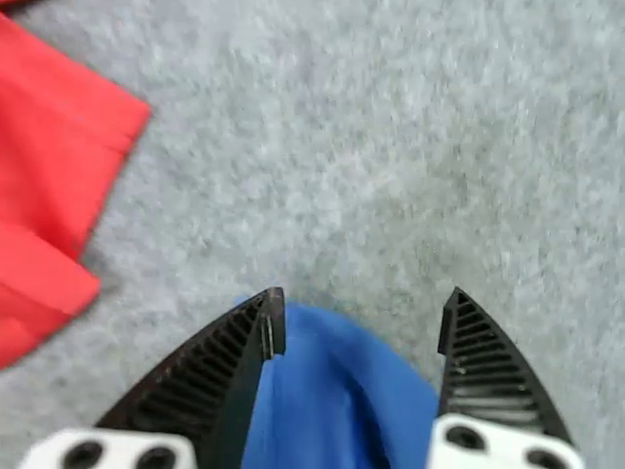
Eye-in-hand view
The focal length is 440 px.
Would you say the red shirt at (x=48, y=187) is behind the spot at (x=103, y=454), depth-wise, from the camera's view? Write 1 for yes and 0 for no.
1
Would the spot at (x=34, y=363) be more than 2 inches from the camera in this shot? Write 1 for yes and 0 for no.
1
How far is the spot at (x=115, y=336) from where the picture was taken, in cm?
Seen from the camera, the spot at (x=115, y=336) lies at a depth of 15.4 centimeters.
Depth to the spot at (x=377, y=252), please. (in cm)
Along the camera's viewing axis, the spot at (x=377, y=252) is 17.8 centimeters out.
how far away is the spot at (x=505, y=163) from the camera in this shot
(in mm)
In camera coordinates, the spot at (x=505, y=163) has a depth of 181 millimeters.
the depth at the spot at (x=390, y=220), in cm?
The range from the camera to the spot at (x=390, y=220) is 17.7 centimeters.
